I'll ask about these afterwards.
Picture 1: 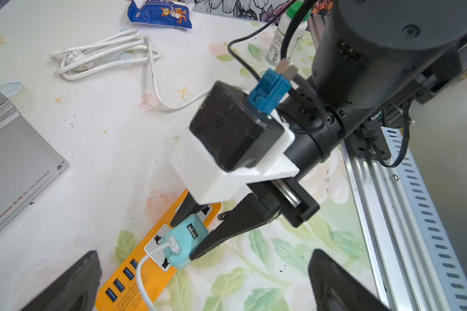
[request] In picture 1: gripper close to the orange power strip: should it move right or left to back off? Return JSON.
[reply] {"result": "right"}
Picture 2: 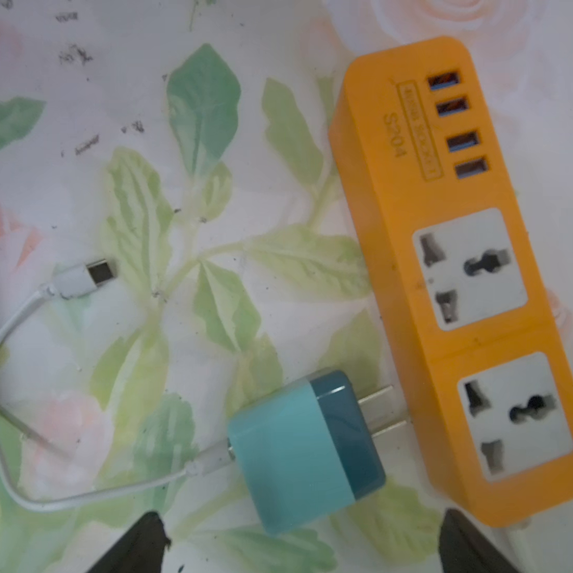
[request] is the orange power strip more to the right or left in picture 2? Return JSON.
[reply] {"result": "right"}
